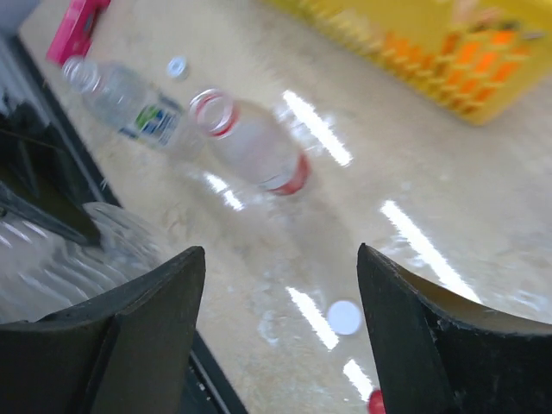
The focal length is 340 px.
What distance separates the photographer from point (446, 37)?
10.25 inches

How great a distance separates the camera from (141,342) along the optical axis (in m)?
0.082

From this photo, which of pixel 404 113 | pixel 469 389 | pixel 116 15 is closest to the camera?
pixel 469 389

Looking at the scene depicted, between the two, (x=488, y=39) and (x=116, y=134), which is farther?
(x=116, y=134)

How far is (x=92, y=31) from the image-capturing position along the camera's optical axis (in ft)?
1.873

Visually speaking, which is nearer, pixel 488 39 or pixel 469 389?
pixel 469 389

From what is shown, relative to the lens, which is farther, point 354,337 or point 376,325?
point 354,337

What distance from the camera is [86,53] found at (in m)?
0.570

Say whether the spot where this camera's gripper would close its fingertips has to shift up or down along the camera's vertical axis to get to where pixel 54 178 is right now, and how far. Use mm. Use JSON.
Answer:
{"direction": "up", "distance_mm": 37}

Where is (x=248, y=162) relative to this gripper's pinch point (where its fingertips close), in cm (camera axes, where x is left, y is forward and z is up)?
(2.6, 12.2, 5.7)

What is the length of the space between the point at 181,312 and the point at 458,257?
34.5cm

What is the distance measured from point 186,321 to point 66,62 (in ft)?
2.002

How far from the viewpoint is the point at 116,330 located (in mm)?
70

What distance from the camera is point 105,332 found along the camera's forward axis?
2.60 inches

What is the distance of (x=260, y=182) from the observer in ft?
1.026

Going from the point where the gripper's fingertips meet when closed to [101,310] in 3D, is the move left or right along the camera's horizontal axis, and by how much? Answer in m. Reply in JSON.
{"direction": "left", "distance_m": 0.041}

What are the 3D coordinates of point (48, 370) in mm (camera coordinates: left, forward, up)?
(38, 54, -25)

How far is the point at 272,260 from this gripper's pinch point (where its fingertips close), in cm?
28.7

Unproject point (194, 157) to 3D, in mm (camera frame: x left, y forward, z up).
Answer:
(126, 484, 78)

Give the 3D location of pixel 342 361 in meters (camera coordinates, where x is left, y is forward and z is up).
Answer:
(-0.070, 0.393, -0.174)

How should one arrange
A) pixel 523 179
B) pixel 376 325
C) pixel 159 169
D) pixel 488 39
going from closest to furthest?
pixel 376 325 < pixel 488 39 < pixel 523 179 < pixel 159 169

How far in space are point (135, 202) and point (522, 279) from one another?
502 mm

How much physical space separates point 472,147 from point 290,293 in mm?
273

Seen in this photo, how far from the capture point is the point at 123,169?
519mm

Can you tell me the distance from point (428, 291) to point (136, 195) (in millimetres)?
490

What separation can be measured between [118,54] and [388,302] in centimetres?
61.1

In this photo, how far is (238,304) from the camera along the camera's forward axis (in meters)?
0.439
